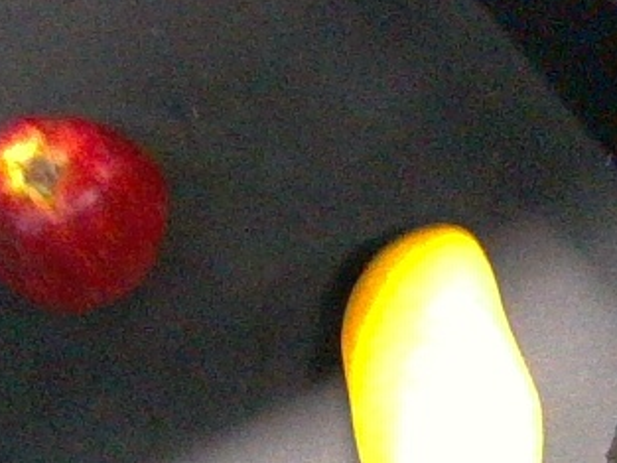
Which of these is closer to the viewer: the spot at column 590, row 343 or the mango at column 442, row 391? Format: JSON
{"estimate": "mango at column 442, row 391"}

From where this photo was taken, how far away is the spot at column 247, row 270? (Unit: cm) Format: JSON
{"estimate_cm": 33.1}

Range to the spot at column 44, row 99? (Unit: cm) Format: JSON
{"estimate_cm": 36.7}

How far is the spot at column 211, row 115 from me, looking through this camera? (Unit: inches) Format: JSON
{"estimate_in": 14.3}

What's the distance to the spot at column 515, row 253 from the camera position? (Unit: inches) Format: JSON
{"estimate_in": 13.2}

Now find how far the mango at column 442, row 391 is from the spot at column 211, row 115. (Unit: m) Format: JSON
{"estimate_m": 0.169}

